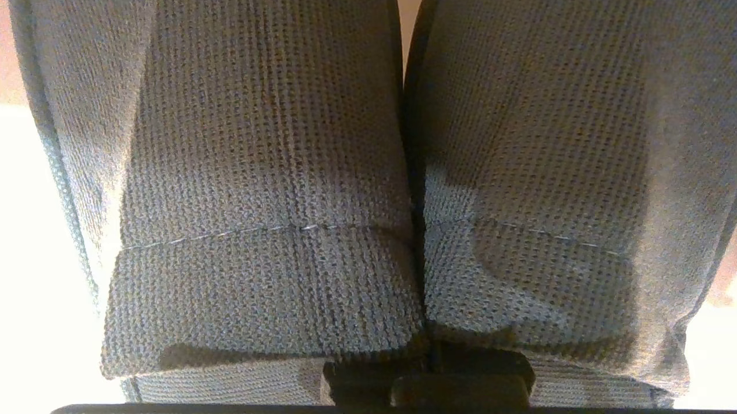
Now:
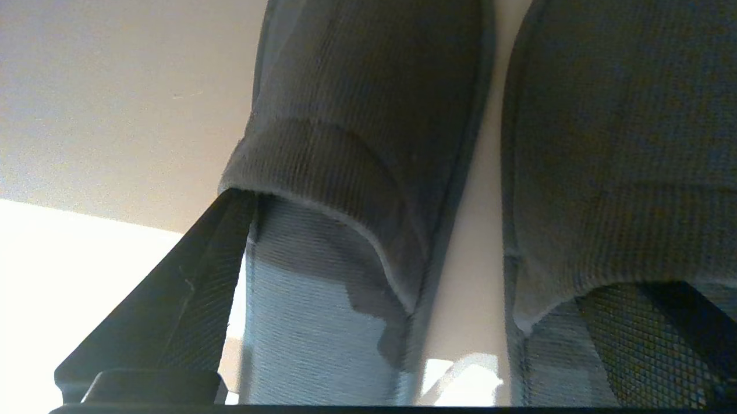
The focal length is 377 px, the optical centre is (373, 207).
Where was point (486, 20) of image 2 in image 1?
out of view
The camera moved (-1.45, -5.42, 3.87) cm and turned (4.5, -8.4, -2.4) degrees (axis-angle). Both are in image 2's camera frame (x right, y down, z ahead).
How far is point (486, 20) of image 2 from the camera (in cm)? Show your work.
Match in image 1: out of view, so can't triangulate
Estimated depth ≈ 14.1 cm
